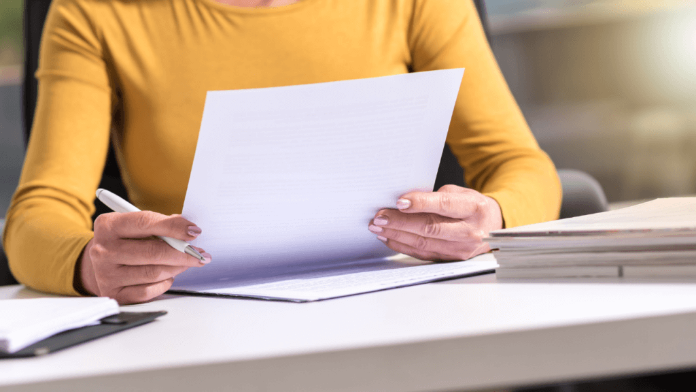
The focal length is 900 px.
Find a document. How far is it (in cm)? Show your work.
Position in the image: (312, 180)
Opposite edges: (172, 286), (462, 75)
Size in the image = sqrt((462 - 172)^2 + (286 - 75)^2) = 359 px
True size: about 33.2 cm
Distance from the camera = focal length * true size / size in the image = 900 * 33.2 / 359 = 83.2 cm
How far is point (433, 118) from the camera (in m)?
0.843
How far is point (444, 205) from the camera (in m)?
0.898
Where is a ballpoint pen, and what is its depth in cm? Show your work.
Position in the image: (130, 207)
Opposite edges: (96, 190), (204, 260)
Size in the image = sqrt((204 - 96)^2 + (260 - 190)^2) = 129 px
True size: about 12.4 cm
Distance from the camera = focal length * true size / size in the image = 900 * 12.4 / 129 = 86.5 cm
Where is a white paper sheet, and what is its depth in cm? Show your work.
Position in the image: (354, 278)
Opposite edges: (181, 292), (496, 264)
Size in the image = sqrt((496 - 181)^2 + (292 - 264)^2) = 316 px
True size: about 29.9 cm
Distance from the camera = focal length * true size / size in the image = 900 * 29.9 / 316 = 85.2 cm
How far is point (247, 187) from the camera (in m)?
0.823
